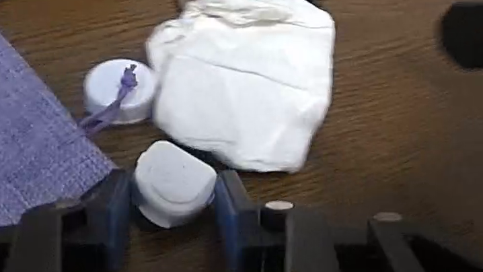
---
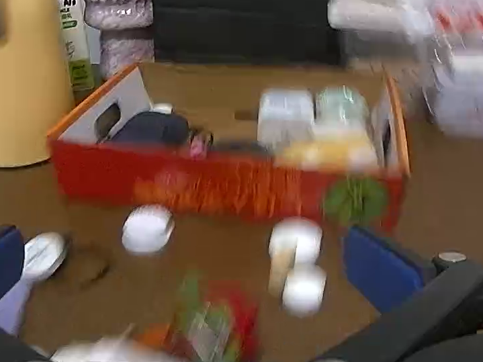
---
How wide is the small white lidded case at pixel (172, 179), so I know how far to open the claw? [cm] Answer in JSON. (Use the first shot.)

{"value_cm": 2.5}

